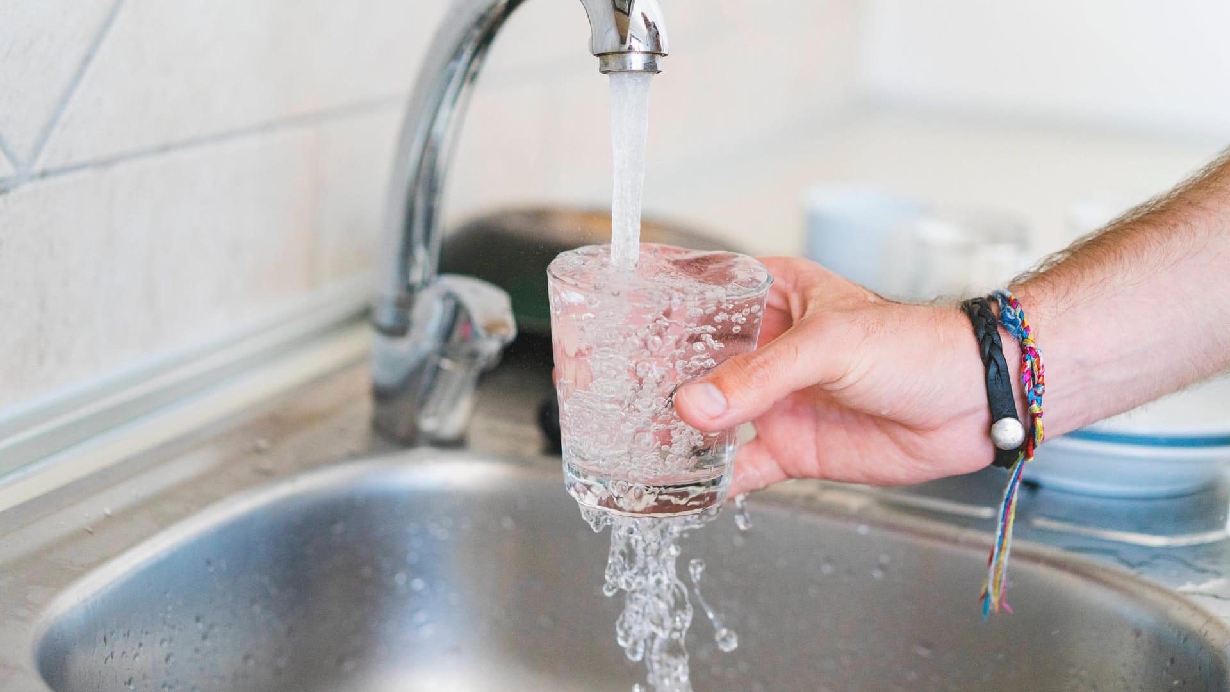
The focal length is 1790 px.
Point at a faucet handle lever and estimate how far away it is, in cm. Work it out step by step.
Location: (441, 360)
Endpoints: (395, 439), (485, 282)
Apparent size = √((485 - 395)² + (439 - 282)²) = 181 px
Actual size ≈ 7.9 cm
Depth = focal length · actual size / apparent size = 1790 · 7.9 / 181 = 78.1 cm
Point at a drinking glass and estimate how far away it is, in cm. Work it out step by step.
Location: (646, 371)
Endpoints: (629, 514), (663, 245)
Apparent size = √((663 - 629)² + (514 - 245)²) = 271 px
Actual size ≈ 9.2 cm
Depth = focal length · actual size / apparent size = 1790 · 9.2 / 271 = 60.8 cm
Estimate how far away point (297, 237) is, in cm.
84.9
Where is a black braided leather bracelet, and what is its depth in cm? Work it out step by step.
Location: (997, 383)
Endpoints: (979, 298), (1011, 467)
Apparent size = √((1011 - 979)² + (467 - 298)²) = 172 px
Actual size ≈ 6.6 cm
Depth = focal length · actual size / apparent size = 1790 · 6.6 / 172 = 68.7 cm
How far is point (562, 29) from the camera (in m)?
1.085
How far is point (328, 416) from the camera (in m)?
0.815
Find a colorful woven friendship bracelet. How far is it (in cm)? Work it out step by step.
Location: (1026, 451)
Endpoints: (997, 611), (1014, 296)
Apparent size = √((1014 - 997)² + (611 - 296)²) = 315 px
Actual size ≈ 12.2 cm
Depth = focal length · actual size / apparent size = 1790 · 12.2 / 315 = 69.3 cm
